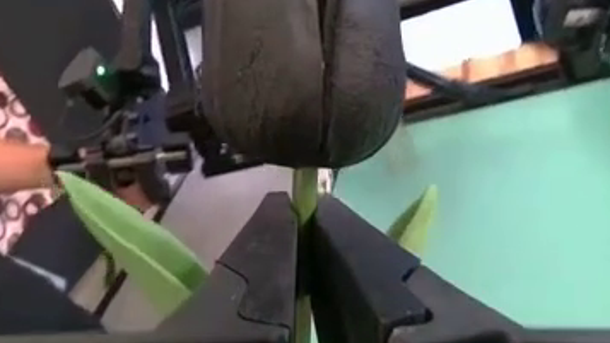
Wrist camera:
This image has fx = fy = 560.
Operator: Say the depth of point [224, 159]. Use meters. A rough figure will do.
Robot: 1.01m
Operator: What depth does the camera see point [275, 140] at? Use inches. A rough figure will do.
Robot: 4in
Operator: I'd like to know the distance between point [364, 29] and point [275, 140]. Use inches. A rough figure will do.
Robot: 1in
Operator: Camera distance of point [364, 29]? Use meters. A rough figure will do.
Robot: 0.09m
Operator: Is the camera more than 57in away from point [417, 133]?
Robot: no
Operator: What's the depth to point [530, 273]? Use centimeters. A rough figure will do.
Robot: 59cm
